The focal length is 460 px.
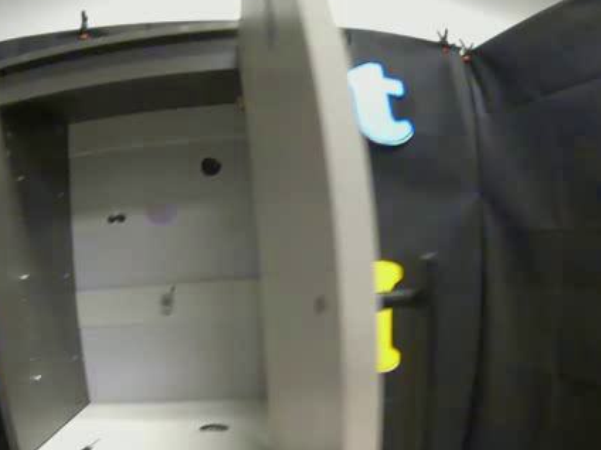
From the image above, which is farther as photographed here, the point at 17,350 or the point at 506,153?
the point at 506,153

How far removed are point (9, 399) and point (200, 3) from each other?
1.078 meters

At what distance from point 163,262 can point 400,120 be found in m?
0.689

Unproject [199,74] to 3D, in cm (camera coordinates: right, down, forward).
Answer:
(-11.8, -22.7, 55.9)

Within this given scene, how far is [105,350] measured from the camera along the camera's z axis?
75.8 centimetres

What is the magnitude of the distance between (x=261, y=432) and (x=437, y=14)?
4.405 feet

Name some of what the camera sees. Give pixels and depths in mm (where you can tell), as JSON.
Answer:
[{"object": "shoe cabinet", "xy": [98, 265], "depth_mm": 778}, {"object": "cabinet door", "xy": [309, 221]}]

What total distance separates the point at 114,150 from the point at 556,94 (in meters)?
0.935

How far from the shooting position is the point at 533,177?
3.269ft

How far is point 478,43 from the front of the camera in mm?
1231

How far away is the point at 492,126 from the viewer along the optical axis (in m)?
1.130

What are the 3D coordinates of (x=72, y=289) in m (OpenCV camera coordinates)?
(-0.399, 0.118, 0.743)

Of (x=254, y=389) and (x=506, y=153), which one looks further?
(x=506, y=153)

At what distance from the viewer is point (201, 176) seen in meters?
0.827

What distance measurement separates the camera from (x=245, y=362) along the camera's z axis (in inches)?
31.00

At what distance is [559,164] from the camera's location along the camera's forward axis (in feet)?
2.995

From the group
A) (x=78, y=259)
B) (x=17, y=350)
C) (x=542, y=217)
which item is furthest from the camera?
(x=542, y=217)

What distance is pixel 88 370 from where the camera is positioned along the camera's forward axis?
74.7 centimetres
